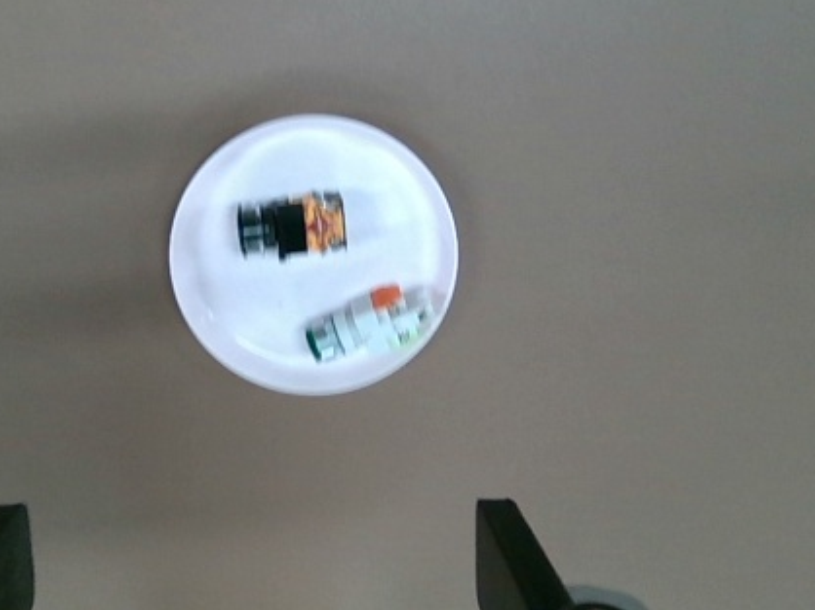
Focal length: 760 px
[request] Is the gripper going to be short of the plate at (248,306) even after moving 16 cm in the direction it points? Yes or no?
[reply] yes
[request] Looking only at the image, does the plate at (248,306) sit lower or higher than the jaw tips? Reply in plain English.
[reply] The plate at (248,306) is higher in the image.
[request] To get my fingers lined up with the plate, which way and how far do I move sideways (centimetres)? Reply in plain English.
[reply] Maybe 2.2 cm left.
